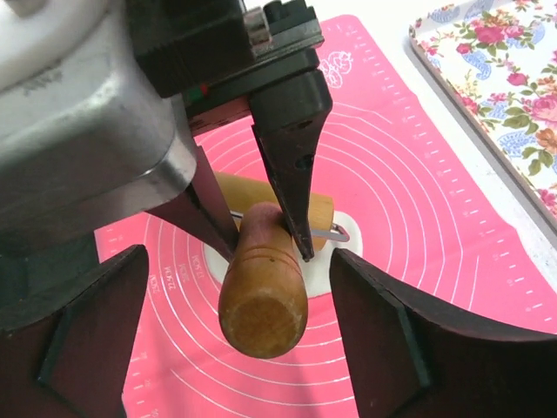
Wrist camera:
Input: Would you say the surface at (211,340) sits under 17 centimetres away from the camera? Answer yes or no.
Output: No
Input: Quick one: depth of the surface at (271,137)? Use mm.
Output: 112 millimetres
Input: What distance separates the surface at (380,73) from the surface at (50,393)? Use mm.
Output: 360 millimetres
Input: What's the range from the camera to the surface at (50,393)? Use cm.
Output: 7.4 centimetres
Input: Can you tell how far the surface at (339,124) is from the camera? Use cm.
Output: 33.8 centimetres
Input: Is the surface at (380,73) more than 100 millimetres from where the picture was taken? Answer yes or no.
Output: Yes
